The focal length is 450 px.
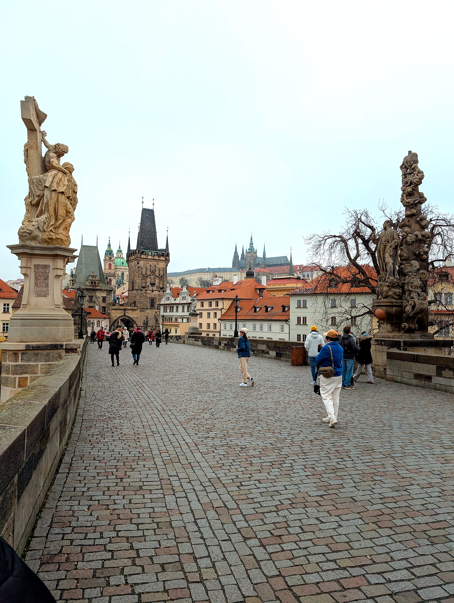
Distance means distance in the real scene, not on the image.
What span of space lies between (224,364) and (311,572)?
14478mm

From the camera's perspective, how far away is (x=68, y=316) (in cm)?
907

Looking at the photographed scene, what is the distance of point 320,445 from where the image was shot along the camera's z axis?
5.82 metres

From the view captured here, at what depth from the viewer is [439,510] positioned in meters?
3.86

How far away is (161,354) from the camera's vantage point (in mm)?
23141

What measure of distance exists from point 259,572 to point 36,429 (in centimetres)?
188

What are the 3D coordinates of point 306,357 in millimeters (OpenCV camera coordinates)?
(2939, 2089, 16594)

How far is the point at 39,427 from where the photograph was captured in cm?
349

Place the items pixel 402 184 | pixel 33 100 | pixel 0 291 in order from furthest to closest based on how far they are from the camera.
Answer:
pixel 0 291, pixel 402 184, pixel 33 100

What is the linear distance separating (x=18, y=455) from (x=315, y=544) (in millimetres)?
2168

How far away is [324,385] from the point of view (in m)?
7.05

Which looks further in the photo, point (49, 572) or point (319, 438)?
point (319, 438)

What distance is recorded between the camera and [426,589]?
274 cm

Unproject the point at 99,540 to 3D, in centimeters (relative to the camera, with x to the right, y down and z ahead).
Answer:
(-94, 176, 328)

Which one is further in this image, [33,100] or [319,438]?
[33,100]

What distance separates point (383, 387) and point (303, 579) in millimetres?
8673

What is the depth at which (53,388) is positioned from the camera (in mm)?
4758

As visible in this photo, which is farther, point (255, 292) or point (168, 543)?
point (255, 292)

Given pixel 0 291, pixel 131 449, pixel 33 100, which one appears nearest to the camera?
pixel 131 449

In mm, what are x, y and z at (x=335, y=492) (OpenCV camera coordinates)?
(1033, 1808, 4242)

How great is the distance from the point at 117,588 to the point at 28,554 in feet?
2.49

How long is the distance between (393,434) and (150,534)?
4170 mm

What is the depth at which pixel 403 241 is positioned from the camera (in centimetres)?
1284
